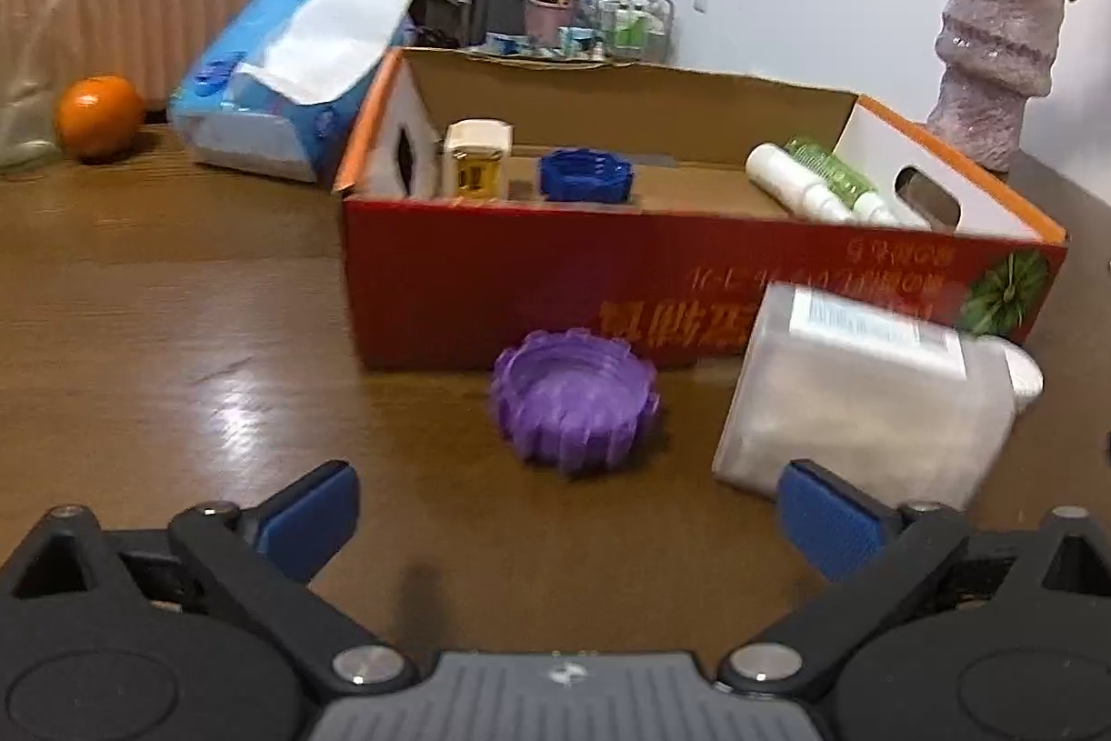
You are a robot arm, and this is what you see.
Which side of the tissue pack, right or left, should a spoon go if it must sit between the tissue pack and the purple lid in the picture? Answer: right
Suppose the picture is reflected across a vertical line. Would the purple lid then sit to the left or right of the tissue pack? Answer: left
If you pull the translucent white container seen at [899, 405] toward the centre of the photo, on which side of it are you, right or left? Answer: left
Relative to the tissue pack, does the purple lid belong to the background or the foreground of the shot? Answer: the foreground
